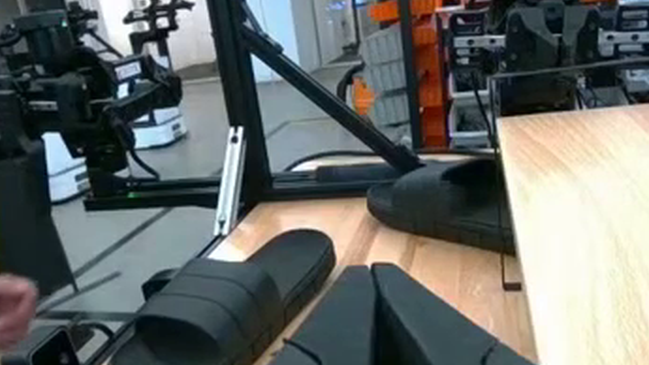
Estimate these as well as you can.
(1) Distance of pixel (x=439, y=23) from camera < 100 cm? Write 1 for yes and 0 for no.
Solution: 0
(2) From the camera, how far is pixel (x=403, y=253)? Tell me briefly.
Solution: Pixel (x=403, y=253) lies at roughly 61.2 cm from the camera.
(3) What distance is pixel (x=251, y=318) from the camera at? Tell me briefly.
Solution: Pixel (x=251, y=318) has a depth from the camera of 45.9 cm.
(4) Measure the straight-line distance from pixel (x=439, y=23) to pixel (x=347, y=108). Tell me briefly.
Solution: The distance separating pixel (x=439, y=23) and pixel (x=347, y=108) is roughly 179.1 cm.
